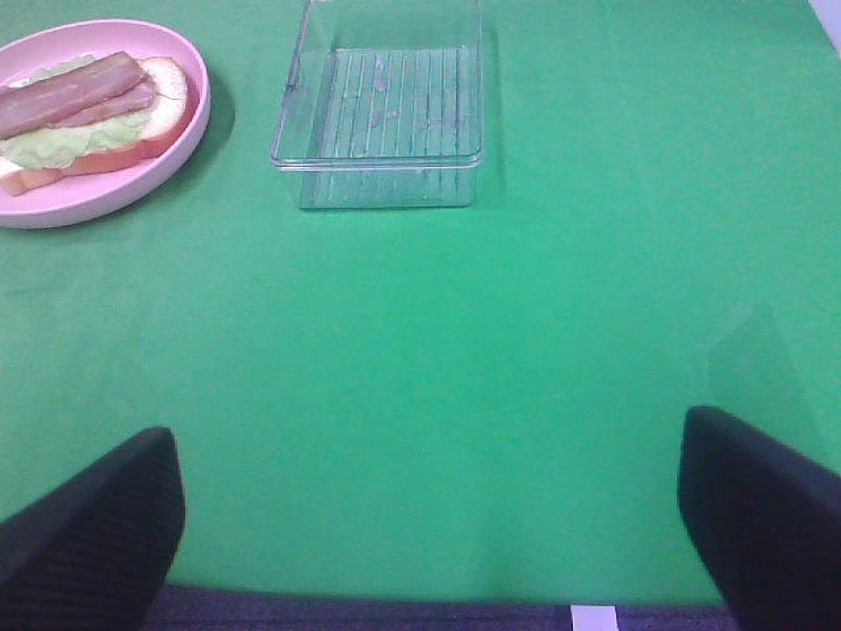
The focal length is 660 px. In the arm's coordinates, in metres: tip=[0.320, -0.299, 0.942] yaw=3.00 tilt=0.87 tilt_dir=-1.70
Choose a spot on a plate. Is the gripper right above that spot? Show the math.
Plate: at (80, 197)
Where the gripper would land: (417, 580)
Error right in the picture: about -0.230 m
Error up in the picture: about 0.247 m
Picture right, in the arm's axes = (cos(yaw), sin(yaw)) = (cos(3.00), sin(3.00)) = (-0.990, 0.141)
Picture up, in the arm's axes = (-sin(yaw), cos(yaw)) = (-0.141, -0.990)
Move = error right * picture right + error up * picture up = -0.230 * (-0.990, 0.141) + 0.247 * (-0.141, -0.990) = (0.193, -0.277) m
Goal = tip + move = (0.320, -0.299) + (0.193, -0.277) = (0.513, -0.576) m
Length of the move = sqrt(0.193^2 + (-0.277)^2) = 0.338 m
Lined up (within 0.02 m)? 0.338 >= 0.02, so no
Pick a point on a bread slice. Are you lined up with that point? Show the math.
Bread slice: at (171, 112)
Where the gripper would land: (417, 580)
Error right in the picture: about -0.174 m
Error up in the picture: about 0.311 m
Picture right, in the arm's axes = (cos(yaw), sin(yaw)) = (cos(3.00), sin(3.00)) = (-0.990, 0.141)
Picture up, in the arm's axes = (-sin(yaw), cos(yaw)) = (-0.141, -0.990)
Move = error right * picture right + error up * picture up = -0.174 * (-0.990, 0.141) + 0.311 * (-0.141, -0.990) = (0.128, -0.332) m
Goal = tip + move = (0.320, -0.299) + (0.128, -0.332) = (0.448, -0.631) m
Length of the move = sqrt(0.128^2 + (-0.332)^2) = 0.356 m
Lined up (within 0.02 m)? 0.356 >= 0.02, so no
